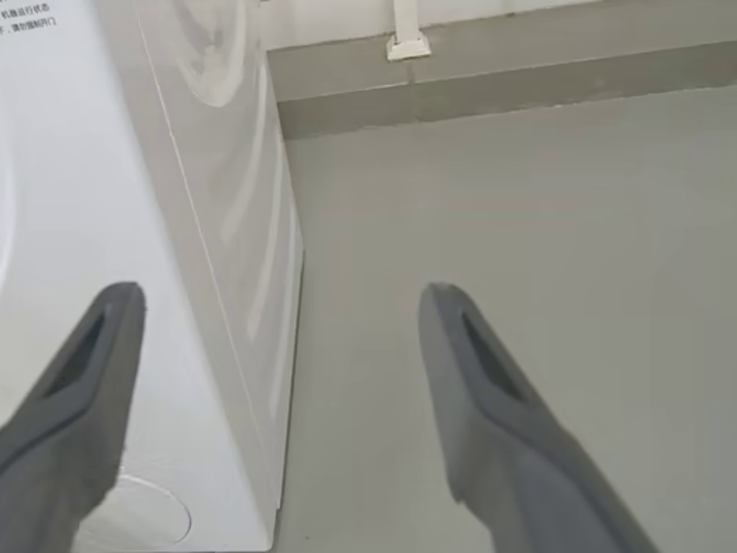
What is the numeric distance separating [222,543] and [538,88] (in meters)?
0.81

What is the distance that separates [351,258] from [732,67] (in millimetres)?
646

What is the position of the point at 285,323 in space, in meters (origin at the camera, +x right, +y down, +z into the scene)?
(-0.080, 0.044, 0.668)

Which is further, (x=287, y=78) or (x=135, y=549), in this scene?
(x=287, y=78)

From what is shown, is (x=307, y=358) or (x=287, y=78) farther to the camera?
(x=287, y=78)

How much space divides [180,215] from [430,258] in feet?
1.62

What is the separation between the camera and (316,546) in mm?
563

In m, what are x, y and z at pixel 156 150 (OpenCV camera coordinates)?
(-0.106, -0.063, 0.336)

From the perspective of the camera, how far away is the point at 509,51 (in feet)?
3.57

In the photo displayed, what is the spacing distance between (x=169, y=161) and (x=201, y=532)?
0.29 metres

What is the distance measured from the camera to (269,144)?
66.1 cm

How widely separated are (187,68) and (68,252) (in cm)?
13.1

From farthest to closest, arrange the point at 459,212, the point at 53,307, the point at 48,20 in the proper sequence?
the point at 459,212
the point at 53,307
the point at 48,20

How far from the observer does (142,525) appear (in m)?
0.51

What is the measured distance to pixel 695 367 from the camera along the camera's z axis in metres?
0.67

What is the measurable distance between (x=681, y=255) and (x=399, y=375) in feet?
1.10

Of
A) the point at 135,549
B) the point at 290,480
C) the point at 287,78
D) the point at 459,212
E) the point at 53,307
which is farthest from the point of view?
the point at 287,78

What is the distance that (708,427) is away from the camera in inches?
24.29

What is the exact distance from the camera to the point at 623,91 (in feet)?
3.53

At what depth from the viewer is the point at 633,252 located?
2.635 ft

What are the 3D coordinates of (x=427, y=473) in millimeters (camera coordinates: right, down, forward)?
(45, 159, 607)

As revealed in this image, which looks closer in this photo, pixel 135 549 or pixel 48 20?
pixel 48 20

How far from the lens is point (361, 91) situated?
1.05 meters
